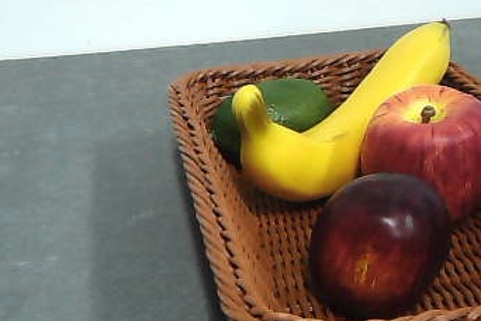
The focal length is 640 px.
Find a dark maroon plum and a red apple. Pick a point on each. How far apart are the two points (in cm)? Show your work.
Dark maroon plum: at (379, 247), depth ≈ 26.7 cm
Red apple: at (428, 144), depth ≈ 31.8 cm
Offset in the image plane ≈ 6.2 cm
Depth offset = 31.8 - 26.7 = 5.1 cm
Straight-line distance = √(offset in the image plane² + depth offset²) = √(6.2² + 5.1²) = 8.0 cm
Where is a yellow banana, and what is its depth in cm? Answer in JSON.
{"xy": [341, 130], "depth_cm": 37.3}
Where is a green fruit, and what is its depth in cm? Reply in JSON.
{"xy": [280, 104], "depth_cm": 40.0}
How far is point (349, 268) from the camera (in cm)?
27.6
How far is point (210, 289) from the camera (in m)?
0.337
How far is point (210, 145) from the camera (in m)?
0.361
